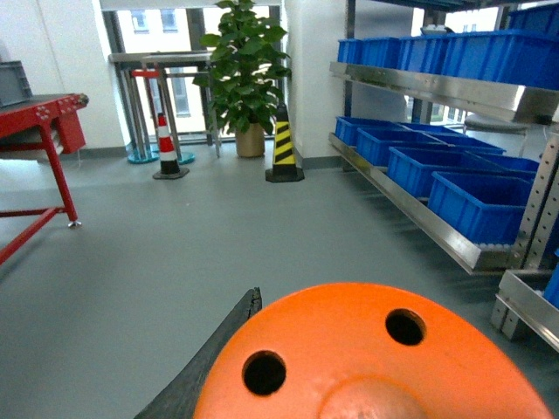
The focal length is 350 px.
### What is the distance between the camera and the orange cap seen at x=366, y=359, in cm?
7.7 centimetres

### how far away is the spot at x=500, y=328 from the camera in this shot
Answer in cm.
142.5 centimetres

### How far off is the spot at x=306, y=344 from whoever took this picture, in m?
0.081 metres

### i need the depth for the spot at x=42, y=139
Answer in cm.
211.8 centimetres

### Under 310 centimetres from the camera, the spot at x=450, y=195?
yep

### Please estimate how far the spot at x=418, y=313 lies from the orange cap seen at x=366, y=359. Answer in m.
0.019 metres

